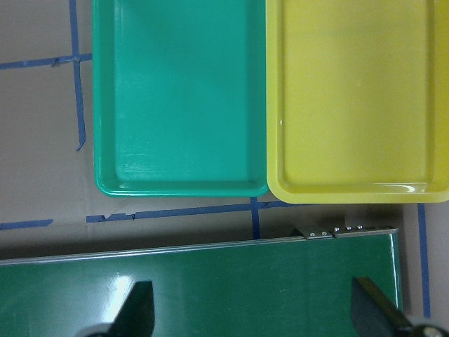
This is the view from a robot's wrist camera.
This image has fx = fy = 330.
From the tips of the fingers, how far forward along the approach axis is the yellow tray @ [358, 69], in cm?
32.0 centimeters ahead.
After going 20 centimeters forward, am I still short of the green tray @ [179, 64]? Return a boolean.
true
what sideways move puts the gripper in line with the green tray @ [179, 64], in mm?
About 79 millimeters left, I think.
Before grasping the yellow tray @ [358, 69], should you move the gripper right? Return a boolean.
true
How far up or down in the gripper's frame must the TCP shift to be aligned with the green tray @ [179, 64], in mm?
Move 171 millimeters up.
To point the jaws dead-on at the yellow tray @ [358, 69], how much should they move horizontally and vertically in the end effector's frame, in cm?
Shift 17.3 centimeters right and 16.3 centimeters up.
